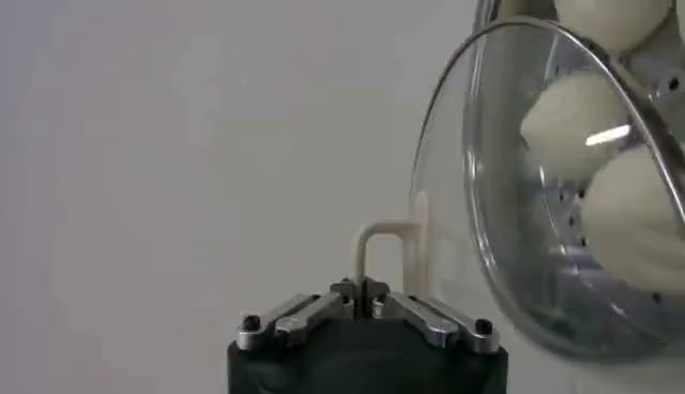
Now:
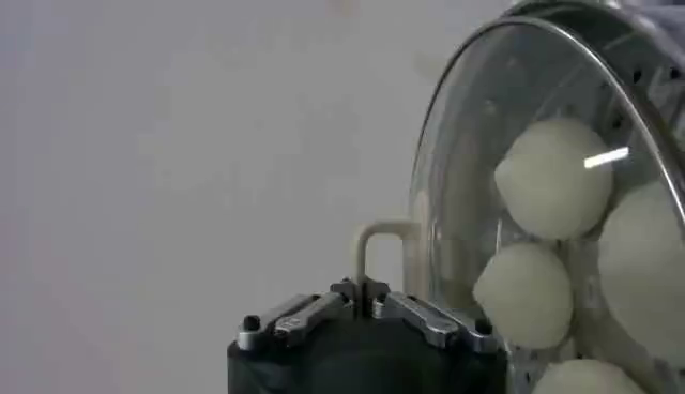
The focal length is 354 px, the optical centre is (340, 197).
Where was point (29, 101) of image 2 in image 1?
[68, 33]
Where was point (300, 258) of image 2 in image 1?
[333, 180]
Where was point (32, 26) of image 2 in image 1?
out of view
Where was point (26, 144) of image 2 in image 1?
[68, 75]
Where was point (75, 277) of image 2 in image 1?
[120, 200]
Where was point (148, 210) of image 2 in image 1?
[185, 136]
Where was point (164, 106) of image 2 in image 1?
[196, 35]
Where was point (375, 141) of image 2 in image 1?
[406, 65]
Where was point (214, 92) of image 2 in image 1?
[244, 20]
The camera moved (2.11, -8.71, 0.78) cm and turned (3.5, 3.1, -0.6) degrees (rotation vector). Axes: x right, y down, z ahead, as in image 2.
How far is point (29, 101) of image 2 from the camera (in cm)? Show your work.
Match in image 1: (68, 33)
Lens distortion: small
Corrected for the turn = (68, 33) rotated by (-3.5, -3.1, 0.6) degrees = (46, 49)
Disparity in y = 49 − 101 = -52 px
Pixels from centre = 49 − 197 = -148 px
Depth = (focal length × move down − pixels from centre × move ahead) / disparity = (354 × (-8.71) − (-148) × 0.78) / (-52) = (-3083.34 − (-115.44)) / (-52) = -2967.9 / (-52) = 57.1 cm
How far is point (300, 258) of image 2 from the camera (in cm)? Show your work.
Match in image 1: (333, 180)
Lens distortion: small
Corrected for the turn = (333, 180) rotated by (-3.5, -3.1, 0.6) degrees = (314, 201)
Disparity in y = 201 − 258 = -57 px
Pixels from centre = 201 − 197 = 4 px
Depth = (focal length × move down − pixels from centre × move ahead) / disparity = (354 × (-8.71) − 4 × 0.78) / (-57) = (-3083.34 − 3.12) / (-57) = -3086.46 / (-57) = 54.1 cm
